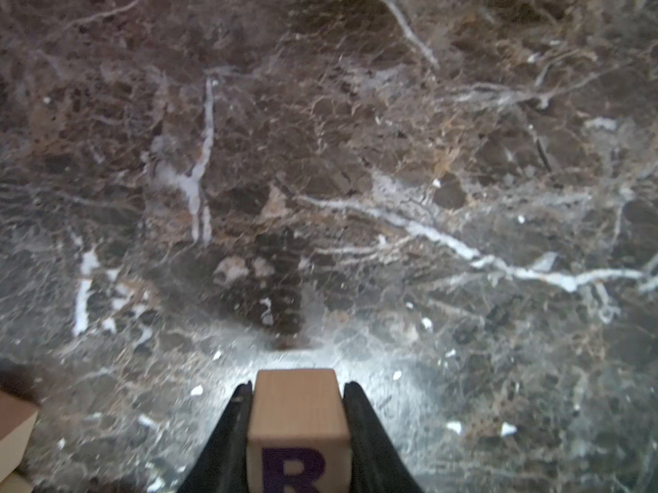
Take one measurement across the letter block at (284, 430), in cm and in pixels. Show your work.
True span ≈ 2.6 cm
Edges: (248, 430), (348, 430)
Span in pixels = 348 - 248 = 100 px
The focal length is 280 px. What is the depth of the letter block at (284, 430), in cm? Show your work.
Distance from the camera = focal length * true span / span in pixels = 280 * 2.6 / 100 = 7.3 cm
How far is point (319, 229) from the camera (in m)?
0.133
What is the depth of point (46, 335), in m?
0.132
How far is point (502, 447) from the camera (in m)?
0.144
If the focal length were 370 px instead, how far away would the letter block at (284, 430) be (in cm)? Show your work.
Distance from the camera = focal length * true span / span in pixels = 370 * 2.6 / 100 = 9.6 cm
